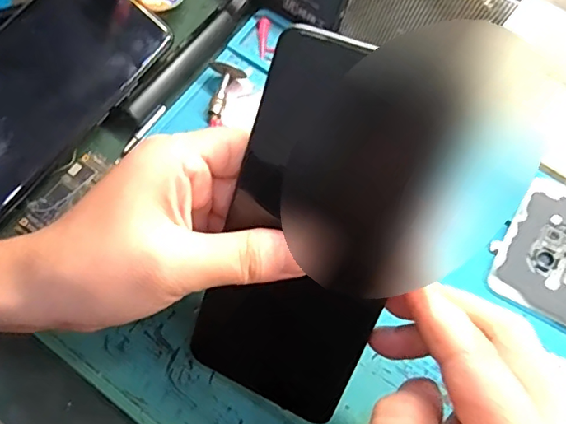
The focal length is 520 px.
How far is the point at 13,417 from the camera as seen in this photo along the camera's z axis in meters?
0.243

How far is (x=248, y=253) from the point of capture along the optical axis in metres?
0.210

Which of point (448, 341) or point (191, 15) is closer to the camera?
point (448, 341)

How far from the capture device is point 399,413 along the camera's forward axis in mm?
190

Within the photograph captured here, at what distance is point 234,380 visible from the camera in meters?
0.260

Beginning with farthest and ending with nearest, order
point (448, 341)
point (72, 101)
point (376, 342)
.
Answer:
point (72, 101), point (376, 342), point (448, 341)

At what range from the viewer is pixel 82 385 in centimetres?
25.3

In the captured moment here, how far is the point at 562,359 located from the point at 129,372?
8.93 inches

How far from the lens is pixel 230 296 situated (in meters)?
0.256

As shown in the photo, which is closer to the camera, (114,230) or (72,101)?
(114,230)

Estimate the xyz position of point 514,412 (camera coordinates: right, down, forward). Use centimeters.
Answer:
(7.0, 6.2, 16.9)

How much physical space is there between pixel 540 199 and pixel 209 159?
0.203 m

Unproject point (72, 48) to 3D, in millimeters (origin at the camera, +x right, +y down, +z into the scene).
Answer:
(-124, -96, 296)

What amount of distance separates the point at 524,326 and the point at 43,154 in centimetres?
25.1

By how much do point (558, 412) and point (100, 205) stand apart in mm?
175

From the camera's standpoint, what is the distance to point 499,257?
305 millimetres

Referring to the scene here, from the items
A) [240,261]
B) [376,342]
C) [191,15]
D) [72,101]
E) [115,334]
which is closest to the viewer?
[240,261]

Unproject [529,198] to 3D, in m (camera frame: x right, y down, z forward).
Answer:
(0.138, -0.008, 0.315)

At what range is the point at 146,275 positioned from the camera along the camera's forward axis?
192 mm

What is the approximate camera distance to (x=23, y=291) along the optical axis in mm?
194

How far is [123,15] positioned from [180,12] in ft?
0.157

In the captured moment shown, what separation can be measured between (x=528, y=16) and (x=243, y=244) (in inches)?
10.53

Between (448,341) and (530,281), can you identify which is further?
(530,281)
